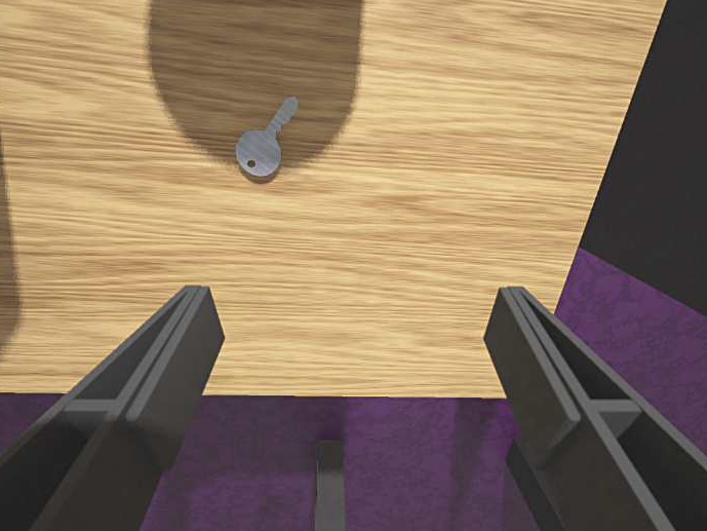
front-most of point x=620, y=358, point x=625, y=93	Point x=625, y=93
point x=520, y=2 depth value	15.6 cm
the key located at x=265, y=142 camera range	17.1 cm
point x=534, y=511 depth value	147.6 cm
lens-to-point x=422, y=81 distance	16.7 cm
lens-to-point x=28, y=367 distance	22.0 cm
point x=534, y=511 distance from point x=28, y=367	187.5 cm
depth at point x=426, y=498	181.1 cm
